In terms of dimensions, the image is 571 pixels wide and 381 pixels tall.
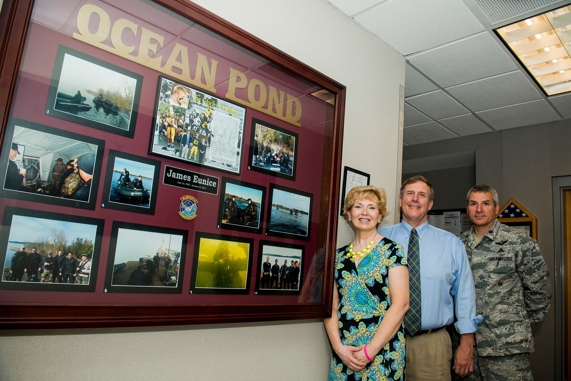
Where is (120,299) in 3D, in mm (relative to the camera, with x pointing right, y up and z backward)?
(-535, -354, -1178)

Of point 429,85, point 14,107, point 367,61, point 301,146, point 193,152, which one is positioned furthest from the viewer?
point 429,85

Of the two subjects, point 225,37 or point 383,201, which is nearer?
point 225,37

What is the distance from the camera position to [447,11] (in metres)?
2.24

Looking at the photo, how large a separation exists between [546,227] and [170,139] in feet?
12.7

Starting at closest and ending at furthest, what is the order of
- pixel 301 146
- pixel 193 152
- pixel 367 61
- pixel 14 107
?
1. pixel 14 107
2. pixel 193 152
3. pixel 301 146
4. pixel 367 61

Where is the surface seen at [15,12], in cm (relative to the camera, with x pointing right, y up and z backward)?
(-76, 50, -103)

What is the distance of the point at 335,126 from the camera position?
1.91 metres

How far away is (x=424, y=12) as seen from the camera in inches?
88.7

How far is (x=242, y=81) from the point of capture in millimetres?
1569

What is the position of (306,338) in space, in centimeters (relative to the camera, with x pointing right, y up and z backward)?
(11, -75, -183)

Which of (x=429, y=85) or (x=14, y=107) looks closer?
(x=14, y=107)

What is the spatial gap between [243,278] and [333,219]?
59 centimetres

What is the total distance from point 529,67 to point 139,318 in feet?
10.6

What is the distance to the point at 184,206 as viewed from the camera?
1348mm

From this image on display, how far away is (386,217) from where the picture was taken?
246 centimetres

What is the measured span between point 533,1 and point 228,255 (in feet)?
7.52

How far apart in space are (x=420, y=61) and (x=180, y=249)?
2406mm

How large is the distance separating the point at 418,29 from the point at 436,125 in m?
1.97

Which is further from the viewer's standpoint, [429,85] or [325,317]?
[429,85]

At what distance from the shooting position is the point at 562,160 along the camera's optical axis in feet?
12.0

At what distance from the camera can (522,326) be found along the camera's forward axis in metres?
2.46

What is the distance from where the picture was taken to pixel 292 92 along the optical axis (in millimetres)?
1777
